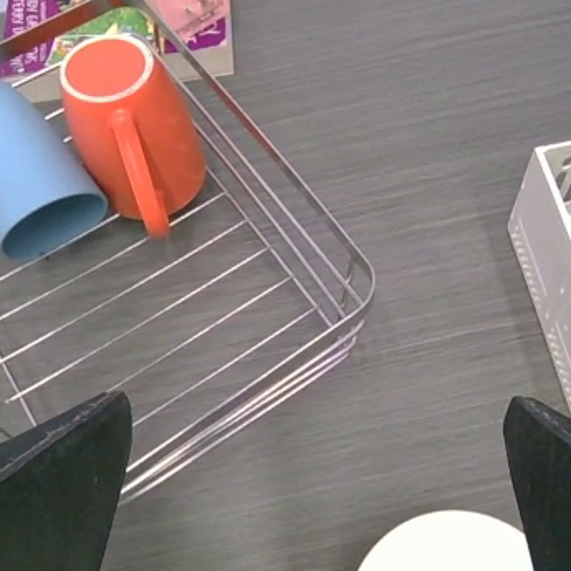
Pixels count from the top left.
Which way, left or right in the image, would the orange mug be shoved if the light blue cup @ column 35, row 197 were pushed straight into it?
right
Suppose a straight sweep across the picture passes the orange mug and then the light blue cup. Does it end on the left or right side?
left
